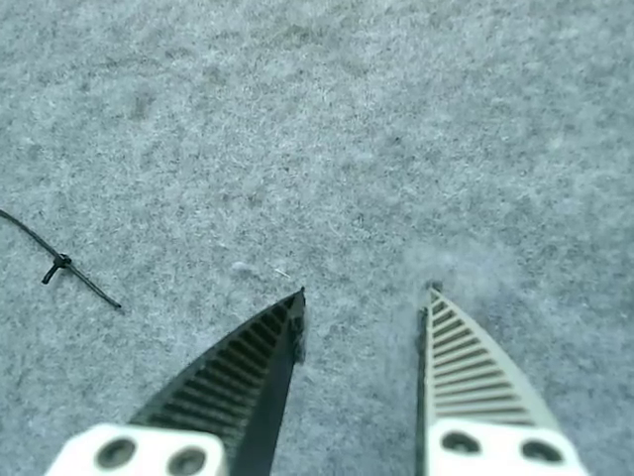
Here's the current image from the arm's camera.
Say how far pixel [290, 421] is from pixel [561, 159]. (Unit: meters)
Approximately 0.127 m
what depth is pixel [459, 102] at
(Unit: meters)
Approximately 0.157 m
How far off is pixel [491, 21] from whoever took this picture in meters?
Approximately 0.158 m
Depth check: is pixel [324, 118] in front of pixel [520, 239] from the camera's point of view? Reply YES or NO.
NO
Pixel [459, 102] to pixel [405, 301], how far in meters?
Approximately 0.072 m
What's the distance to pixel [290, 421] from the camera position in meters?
Approximately 0.158 m
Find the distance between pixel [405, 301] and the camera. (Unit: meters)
Approximately 0.153 m
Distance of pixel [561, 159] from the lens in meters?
Approximately 0.147 m
